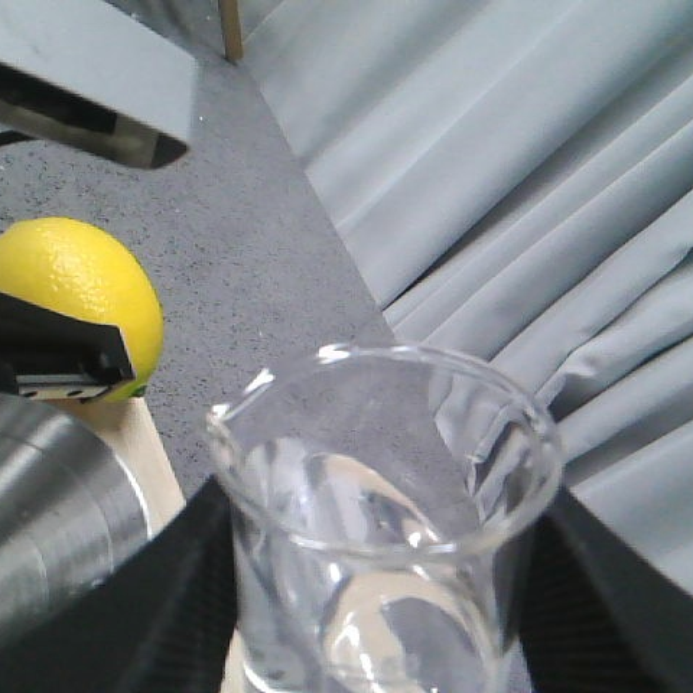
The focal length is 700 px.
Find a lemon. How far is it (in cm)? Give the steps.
Location: (59, 263)
Opposite edges: (12, 226), (157, 360)
Span in the image = sqrt((157 - 12)^2 + (360 - 226)^2) = 197 px
Real span ≈ 7.9 cm
Depth = focal length * real span / span in the image = 700 * 7.9 / 197 = 28.1 cm
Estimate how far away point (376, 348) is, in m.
0.143
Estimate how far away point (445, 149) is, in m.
0.660
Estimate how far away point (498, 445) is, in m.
0.120
